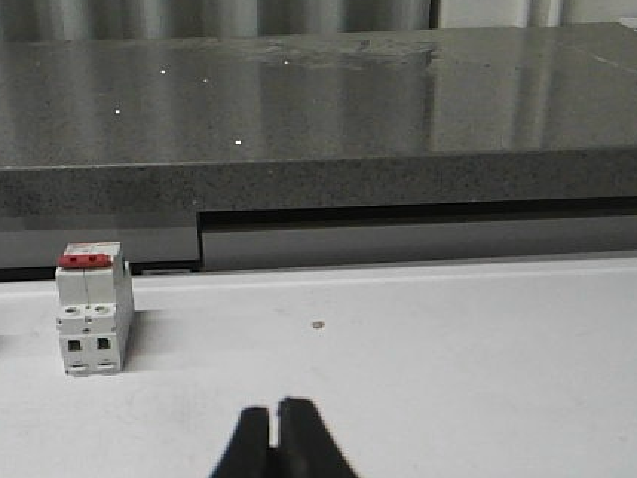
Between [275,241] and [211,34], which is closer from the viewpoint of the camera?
[275,241]

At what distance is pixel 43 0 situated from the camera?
106.7cm

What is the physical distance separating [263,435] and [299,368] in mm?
361

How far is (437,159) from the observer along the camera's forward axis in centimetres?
55.6

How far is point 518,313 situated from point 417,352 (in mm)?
92

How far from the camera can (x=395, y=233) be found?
1.945 ft

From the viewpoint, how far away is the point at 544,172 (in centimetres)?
57.1

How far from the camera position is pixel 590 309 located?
530 millimetres

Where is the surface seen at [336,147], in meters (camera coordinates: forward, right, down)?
(0.573, 0.014, -0.071)

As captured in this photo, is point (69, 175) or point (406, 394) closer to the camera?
point (406, 394)

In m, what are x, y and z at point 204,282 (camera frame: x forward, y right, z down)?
(0.562, -0.089, 0.034)

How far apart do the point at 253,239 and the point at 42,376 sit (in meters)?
0.199

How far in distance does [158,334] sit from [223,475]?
16.46 inches

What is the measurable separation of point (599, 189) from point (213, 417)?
1.159 feet

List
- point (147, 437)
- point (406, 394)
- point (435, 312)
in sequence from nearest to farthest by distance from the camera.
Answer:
point (147, 437), point (406, 394), point (435, 312)

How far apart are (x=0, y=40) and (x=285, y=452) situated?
1100 mm

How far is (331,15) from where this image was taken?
1.080 meters

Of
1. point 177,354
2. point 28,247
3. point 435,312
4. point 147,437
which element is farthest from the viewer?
point 28,247

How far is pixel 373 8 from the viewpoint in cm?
113.2

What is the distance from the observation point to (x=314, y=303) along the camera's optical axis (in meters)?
0.534

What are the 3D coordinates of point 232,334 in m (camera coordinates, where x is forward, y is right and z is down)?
(0.495, -0.059, 0.065)

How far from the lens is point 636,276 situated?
0.576 m
